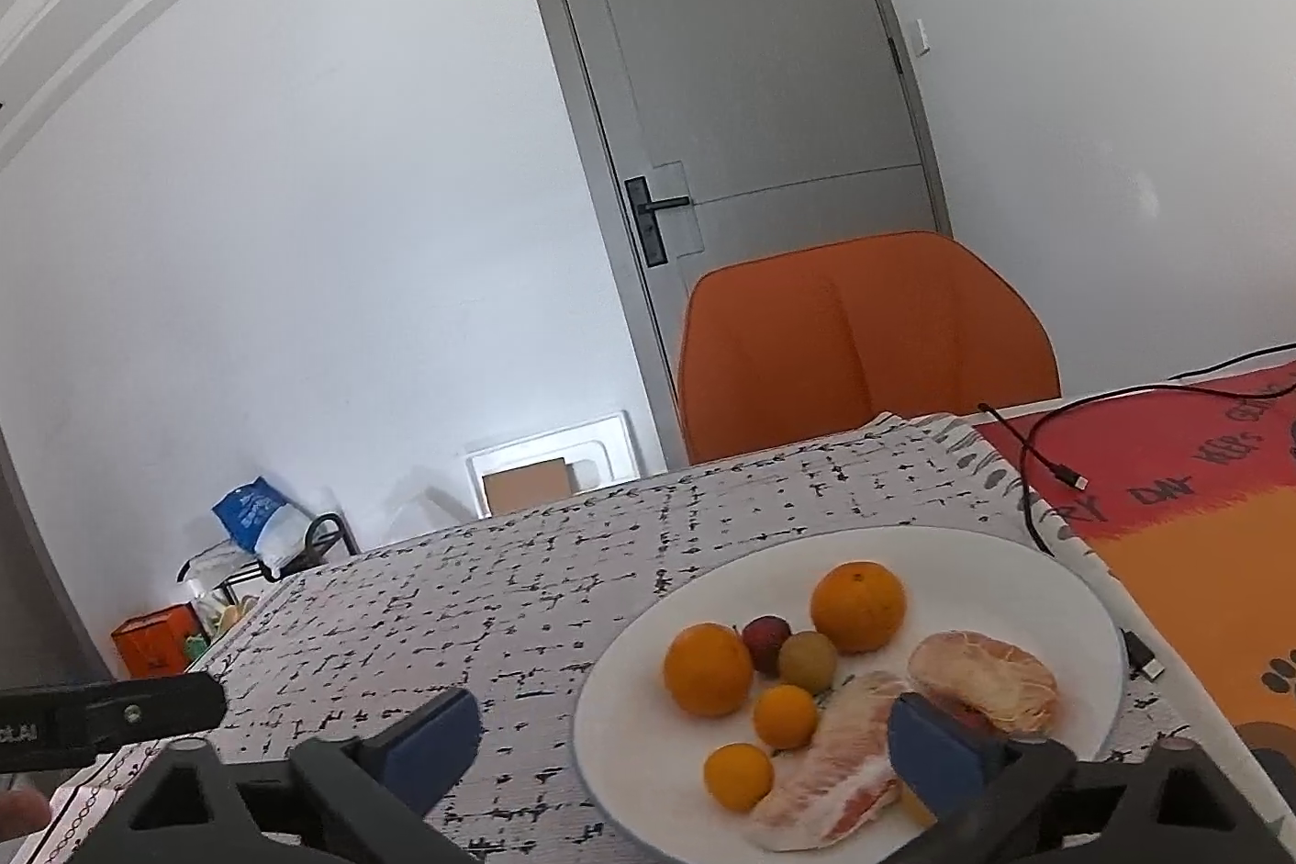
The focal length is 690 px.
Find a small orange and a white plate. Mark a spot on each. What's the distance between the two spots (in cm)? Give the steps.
Small orange: pixel (856, 605), depth ≈ 28.2 cm
White plate: pixel (638, 754), depth ≈ 24.9 cm
Difference in the image plane ≈ 10.4 cm
Depth difference = 28.2 − 24.9 = 3.3 cm
Total distance = √(difference in the image plane² + depth difference²) = √(10.4² + 3.3²) = 10.9 cm
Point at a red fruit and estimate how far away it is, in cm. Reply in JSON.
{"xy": [765, 633], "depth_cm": 29.0}
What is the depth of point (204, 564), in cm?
177.7
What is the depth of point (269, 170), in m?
1.512
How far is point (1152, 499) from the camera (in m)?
0.356
